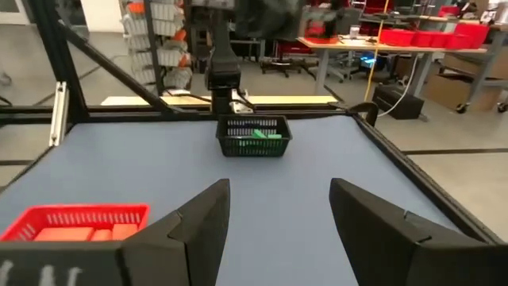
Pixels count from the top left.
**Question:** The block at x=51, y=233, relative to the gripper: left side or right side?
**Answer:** left

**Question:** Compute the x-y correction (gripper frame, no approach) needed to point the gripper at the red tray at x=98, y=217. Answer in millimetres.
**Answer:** left: 210 mm, down: 144 mm

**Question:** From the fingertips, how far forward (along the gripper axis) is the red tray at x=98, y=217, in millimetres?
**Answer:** 174 mm

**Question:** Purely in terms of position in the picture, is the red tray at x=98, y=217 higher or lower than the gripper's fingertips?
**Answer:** lower

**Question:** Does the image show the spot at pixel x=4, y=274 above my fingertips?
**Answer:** no

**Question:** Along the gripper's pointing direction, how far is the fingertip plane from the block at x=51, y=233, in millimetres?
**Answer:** 152 mm

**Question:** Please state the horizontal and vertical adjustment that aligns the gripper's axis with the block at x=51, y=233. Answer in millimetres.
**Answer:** left: 255 mm, down: 153 mm

